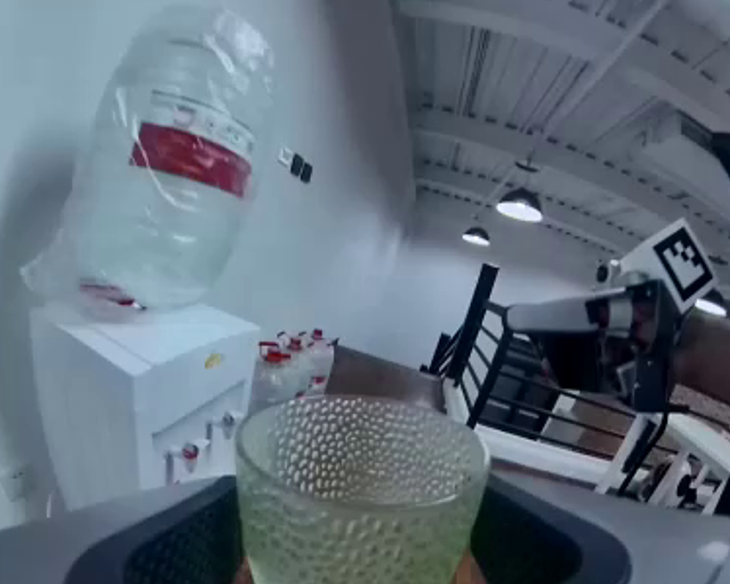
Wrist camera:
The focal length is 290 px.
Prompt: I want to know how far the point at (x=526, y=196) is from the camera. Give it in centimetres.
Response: about 291.5 cm

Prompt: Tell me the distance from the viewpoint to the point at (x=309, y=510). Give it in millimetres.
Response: about 52 mm

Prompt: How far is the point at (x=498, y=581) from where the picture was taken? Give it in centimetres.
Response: about 5.6 cm

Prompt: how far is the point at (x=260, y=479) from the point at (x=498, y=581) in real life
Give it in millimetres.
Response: about 74 mm

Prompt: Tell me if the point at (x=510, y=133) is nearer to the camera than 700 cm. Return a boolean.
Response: true

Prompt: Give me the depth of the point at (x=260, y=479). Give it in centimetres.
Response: about 5.8 cm

